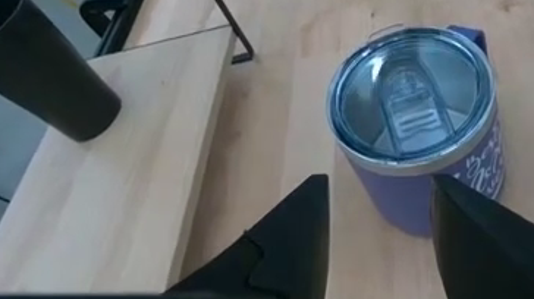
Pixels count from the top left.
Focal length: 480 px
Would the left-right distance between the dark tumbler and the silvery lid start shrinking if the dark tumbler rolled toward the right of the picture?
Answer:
Yes.
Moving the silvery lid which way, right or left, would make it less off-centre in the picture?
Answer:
Left.
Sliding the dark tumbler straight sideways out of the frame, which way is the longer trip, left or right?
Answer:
Right.
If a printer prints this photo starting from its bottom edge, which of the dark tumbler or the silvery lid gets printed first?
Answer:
The silvery lid.
